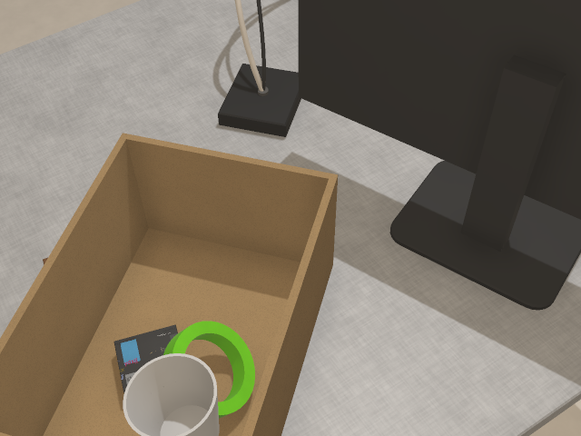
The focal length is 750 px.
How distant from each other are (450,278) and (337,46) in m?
0.319

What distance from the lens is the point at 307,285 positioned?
0.779m

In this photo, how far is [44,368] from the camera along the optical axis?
790 millimetres

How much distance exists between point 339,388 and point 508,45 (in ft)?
1.354

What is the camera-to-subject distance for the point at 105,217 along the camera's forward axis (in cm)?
86.3

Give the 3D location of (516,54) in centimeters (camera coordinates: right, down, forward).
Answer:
(23.2, -16.8, 78.8)

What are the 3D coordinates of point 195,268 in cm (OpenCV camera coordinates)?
(-12.2, 6.5, 96.0)

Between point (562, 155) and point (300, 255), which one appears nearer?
point (562, 155)

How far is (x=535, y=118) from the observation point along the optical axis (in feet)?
2.605

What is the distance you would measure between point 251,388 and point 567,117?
17.52 inches

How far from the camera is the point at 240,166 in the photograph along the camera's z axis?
855 mm

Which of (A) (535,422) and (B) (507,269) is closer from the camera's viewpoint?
(A) (535,422)

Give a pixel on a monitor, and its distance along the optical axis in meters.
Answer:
(494, 120), 0.826 meters

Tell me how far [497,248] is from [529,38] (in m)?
0.294

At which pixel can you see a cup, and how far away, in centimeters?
(172,398), 76.3 centimeters

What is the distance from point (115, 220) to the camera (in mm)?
892

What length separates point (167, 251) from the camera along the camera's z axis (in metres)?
0.978

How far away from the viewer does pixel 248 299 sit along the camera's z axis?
3.049 feet
